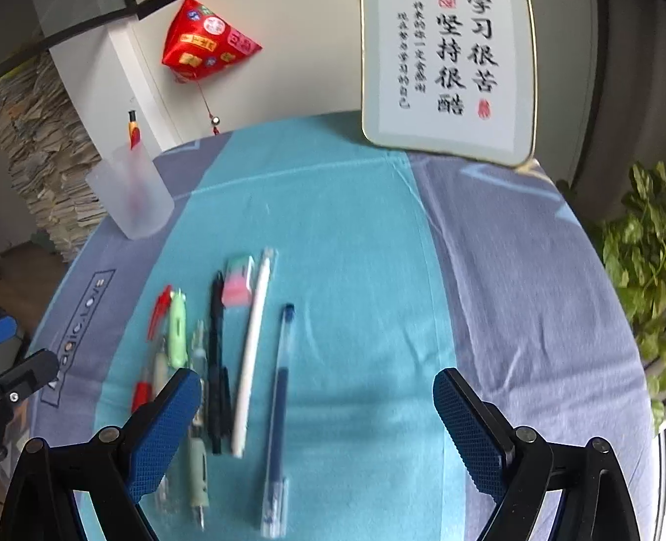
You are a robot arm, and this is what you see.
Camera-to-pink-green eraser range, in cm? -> Roughly 21.0 centimetres from the viewpoint.
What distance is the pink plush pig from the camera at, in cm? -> I don't see the pink plush pig anywhere in the frame.
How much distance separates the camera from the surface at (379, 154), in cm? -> About 31.1 centimetres from the camera.
